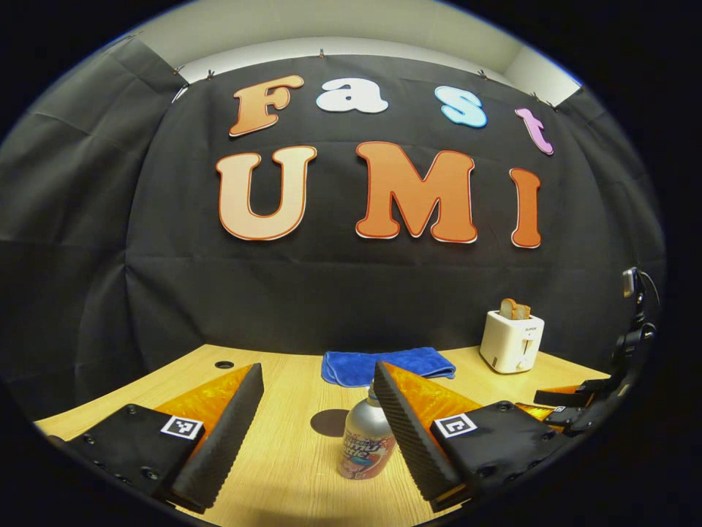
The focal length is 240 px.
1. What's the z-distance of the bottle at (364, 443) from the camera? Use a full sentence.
From where the picture was taken, the bottle at (364, 443) is about 16.2 cm away.
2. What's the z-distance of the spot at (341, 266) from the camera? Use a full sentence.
From where the picture was taken, the spot at (341, 266) is about 60.3 cm away.
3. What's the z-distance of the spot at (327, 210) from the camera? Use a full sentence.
From where the picture was taken, the spot at (327, 210) is about 58.6 cm away.
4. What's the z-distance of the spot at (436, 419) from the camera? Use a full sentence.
From where the picture was taken, the spot at (436, 419) is about 7.1 cm away.
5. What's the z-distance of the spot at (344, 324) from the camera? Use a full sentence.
From where the picture was taken, the spot at (344, 324) is about 61.8 cm away.
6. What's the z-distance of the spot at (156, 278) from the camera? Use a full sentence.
From where the picture was taken, the spot at (156, 278) is about 53.2 cm away.
